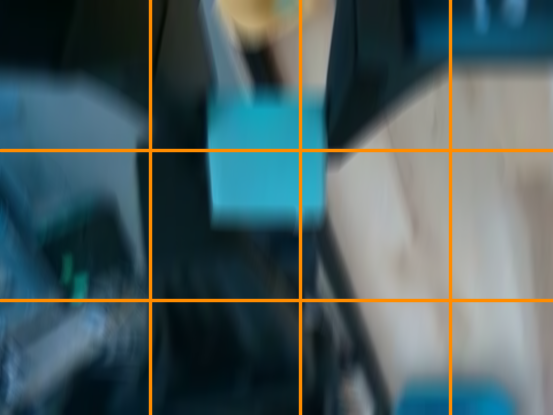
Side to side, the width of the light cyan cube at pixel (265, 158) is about 1.2 inches.
